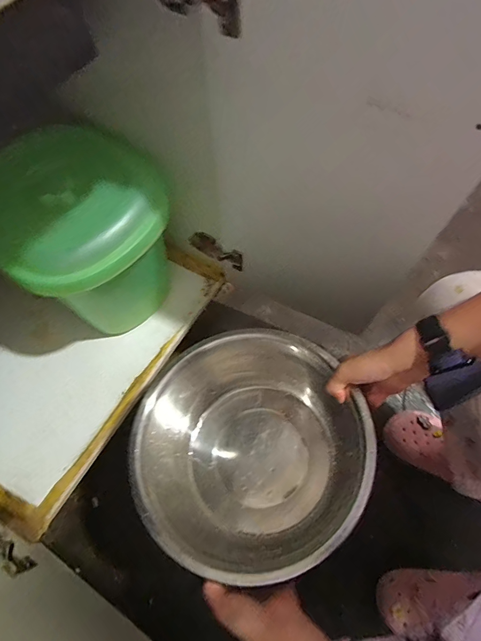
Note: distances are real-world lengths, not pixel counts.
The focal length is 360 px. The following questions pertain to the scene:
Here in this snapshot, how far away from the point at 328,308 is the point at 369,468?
0.40 meters

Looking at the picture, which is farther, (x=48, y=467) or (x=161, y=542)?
(x=48, y=467)

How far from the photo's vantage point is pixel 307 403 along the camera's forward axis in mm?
551

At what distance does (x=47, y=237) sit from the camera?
1.504 feet

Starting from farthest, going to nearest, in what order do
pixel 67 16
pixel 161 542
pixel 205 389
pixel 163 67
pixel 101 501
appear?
pixel 101 501
pixel 205 389
pixel 163 67
pixel 161 542
pixel 67 16

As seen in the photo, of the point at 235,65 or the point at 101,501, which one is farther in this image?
the point at 101,501

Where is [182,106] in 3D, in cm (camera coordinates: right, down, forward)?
(-7.9, -29.0, 49.1)

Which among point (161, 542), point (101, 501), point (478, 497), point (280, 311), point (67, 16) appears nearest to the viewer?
point (67, 16)

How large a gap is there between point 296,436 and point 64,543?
45.4 cm

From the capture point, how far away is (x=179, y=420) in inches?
21.48

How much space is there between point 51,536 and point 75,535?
40 mm

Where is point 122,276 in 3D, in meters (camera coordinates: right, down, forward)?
(-0.188, -0.070, 0.580)

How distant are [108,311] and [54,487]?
298 millimetres

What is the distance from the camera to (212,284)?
74.6 centimetres

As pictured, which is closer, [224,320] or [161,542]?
[161,542]

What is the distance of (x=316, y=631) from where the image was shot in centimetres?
33.9

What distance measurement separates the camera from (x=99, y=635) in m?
0.46

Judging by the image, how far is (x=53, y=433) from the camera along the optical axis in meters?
0.64

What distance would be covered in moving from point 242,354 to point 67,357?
0.36m

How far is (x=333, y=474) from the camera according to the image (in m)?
0.49

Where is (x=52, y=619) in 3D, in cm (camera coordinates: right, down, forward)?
(-22.4, 35.7, 43.3)

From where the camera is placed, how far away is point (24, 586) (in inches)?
17.62

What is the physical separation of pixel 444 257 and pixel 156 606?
0.97 metres
